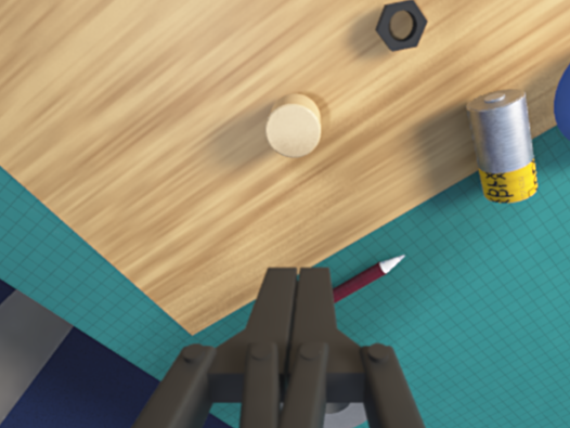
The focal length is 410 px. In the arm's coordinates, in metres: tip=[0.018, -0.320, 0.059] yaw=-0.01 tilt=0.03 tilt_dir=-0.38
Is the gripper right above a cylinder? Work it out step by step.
Cylinder: at (294, 126)
Going straight down, the gripper lands at: (306, 162)
Offset right in the picture ~ -0.004 m
Offset up in the picture ~ 0.026 m
Picture right, in the arm's axes = (cos(yaw), sin(yaw)) = (cos(-0.01), sin(-0.01)) = (1.000, -0.010)
Picture up, in the arm's axes = (-sin(yaw), cos(yaw)) = (0.010, 1.000)
Move = offset right * picture right + offset up * picture up = -0.004 * (1.000, -0.010) + 0.026 * (0.010, 1.000) = (-0.004, 0.026) m
Target = tip + move = (0.018, -0.320) + (-0.004, 0.026) = (0.014, -0.294) m
Length of the move = sqrt((-0.004)**2 + 0.026**2) = 0.026 m
Lined up (within 0.02 m)? 0.026 >= 0.02, so no
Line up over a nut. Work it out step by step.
Nut: at (415, 27)
Going straight down, the gripper lands at: (306, 162)
Offset right in the picture ~ 0.050 m
Offset up in the picture ~ 0.066 m
Picture right, in the arm's axes = (cos(yaw), sin(yaw)) = (cos(-0.01), sin(-0.01)) = (1.000, -0.010)
Picture up, in the arm's axes = (-sin(yaw), cos(yaw)) = (0.010, 1.000)
Move = offset right * picture right + offset up * picture up = 0.050 * (1.000, -0.010) + 0.066 * (0.010, 1.000) = (0.051, 0.066) m
Target = tip + move = (0.018, -0.320) + (0.051, 0.066) = (0.069, -0.254) m
Length of the move = sqrt(0.051**2 + 0.066**2) = 0.083 m
Lined up to begin with (within 0.02 m)? 0.083 >= 0.02, so no
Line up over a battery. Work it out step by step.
Battery: at (503, 145)
Going straight down, the gripper lands at: (306, 162)
Offset right in the picture ~ 0.092 m
Offset up in the picture ~ 0.016 m
Picture right, in the arm's axes = (cos(yaw), sin(yaw)) = (cos(-0.01), sin(-0.01)) = (1.000, -0.010)
Picture up, in the arm's axes = (-sin(yaw), cos(yaw)) = (0.010, 1.000)
Move = offset right * picture right + offset up * picture up = 0.092 * (1.000, -0.010) + 0.016 * (0.010, 1.000) = (0.092, 0.015) m
Target = tip + move = (0.018, -0.320) + (0.092, 0.015) = (0.110, -0.305) m
Length of the move = sqrt(0.092**2 + 0.015**2) = 0.093 m
Lined up to begin with (within 0.02 m)? 0.093 >= 0.02, so no
